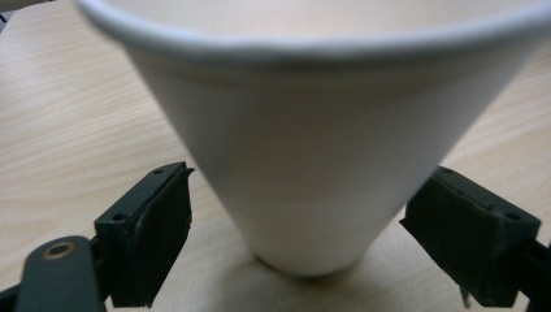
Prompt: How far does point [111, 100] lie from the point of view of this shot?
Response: ~7.9 inches

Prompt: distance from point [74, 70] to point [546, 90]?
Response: ~13.7 inches

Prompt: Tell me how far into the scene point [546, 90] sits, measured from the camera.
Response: ~7.2 inches

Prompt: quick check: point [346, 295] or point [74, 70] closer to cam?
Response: point [346, 295]

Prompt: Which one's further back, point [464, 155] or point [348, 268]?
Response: point [464, 155]

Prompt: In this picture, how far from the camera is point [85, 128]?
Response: ~7.1 inches

